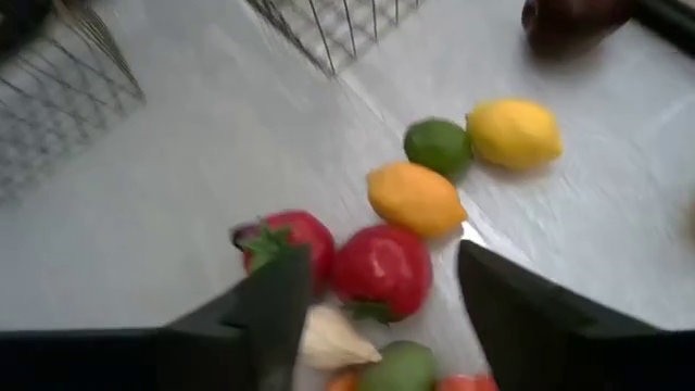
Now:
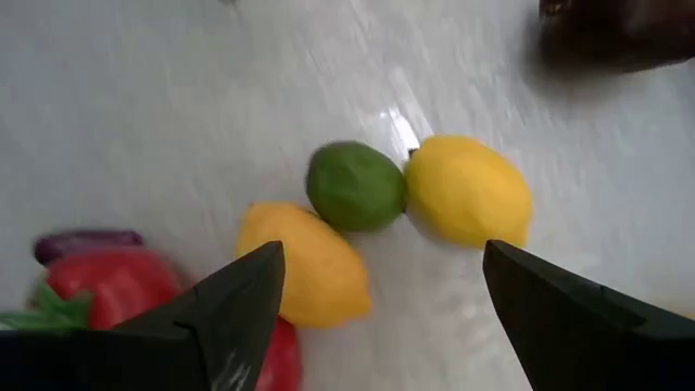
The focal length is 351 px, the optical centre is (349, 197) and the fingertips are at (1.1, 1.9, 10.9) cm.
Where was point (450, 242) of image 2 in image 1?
[509, 157]
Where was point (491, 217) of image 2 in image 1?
[531, 129]
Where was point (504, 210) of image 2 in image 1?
[538, 123]
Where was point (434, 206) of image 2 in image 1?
[494, 137]
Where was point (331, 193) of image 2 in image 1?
[426, 145]
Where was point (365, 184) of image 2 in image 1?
[445, 136]
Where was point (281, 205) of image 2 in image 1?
[394, 165]
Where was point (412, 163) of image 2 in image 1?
[470, 121]
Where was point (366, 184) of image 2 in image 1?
[446, 136]
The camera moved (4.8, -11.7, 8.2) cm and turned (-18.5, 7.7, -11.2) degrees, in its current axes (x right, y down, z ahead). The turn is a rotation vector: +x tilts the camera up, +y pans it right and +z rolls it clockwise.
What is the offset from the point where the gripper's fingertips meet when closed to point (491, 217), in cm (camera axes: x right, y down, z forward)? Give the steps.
Match in image 1: (531, 129)
Lens distortion: small
With the camera's turn undone = (531, 129) rotated by (18.5, -7.7, 11.2) degrees = (511, 44)
Shift in y = 44 − 217 = -173 px
Pixels from centre = 44 − 197 = -153 px
Depth = (focal length × move down − pixels from centre × move ahead) ÷ shift = (351 × (-11.7) − (-153) × 8.2) ÷ (-173) = (-4106.7 − (-1254.6)) ÷ (-173) = -2852.1 ÷ (-173) = 16.5 cm
Right of the camera = (x − centre x) × depth ÷ focal length = (491 − 349) × 16.5 ÷ 351 = 6.7 cm
Down from the camera = (y − centre y) × depth ÷ focal length = (217 − 197) × 16.5 ÷ 351 = 0.9 cm
From the fingertips = (right, down, depth) − fingertips = (6.7, 0.9, 16.5) − (1.1, 1.9, 10.9) = (5.6, -1.0, 5.6) cm
Between the fingers? no
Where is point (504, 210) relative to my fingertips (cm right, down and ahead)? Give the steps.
Match in image 1: (538, 123)
Lens distortion: small
With the camera's turn undone = (538, 123) rotated by (18.5, -7.7, 11.2) degrees = (520, 39)
Shift in y = 39 − 210 = -171 px
Pixels from centre = 39 − 197 = -158 px
Depth = (focal length × move down − pixels from centre × move ahead) ÷ shift = (351 × (-11.7) − (-158) × 8.2) ÷ (-171) = (-4106.7 − (-1295.6)) ÷ (-171) = -2811.1 ÷ (-171) = 16.4 cm
Right of the camera = (x − centre x) × depth ÷ focal length = (504 − 349) × 16.4 ÷ 351 = 7.2 cm
Down from the camera = (y − centre y) × depth ÷ focal length = (210 − 197) × 16.4 ÷ 351 = 0.6 cm
From the fingertips = (right, down, depth) − fingertips = (7.2, 0.6, 16.4) − (1.1, 1.9, 10.9) = (6.1, -1.3, 5.5) cm
Between the fingers? no
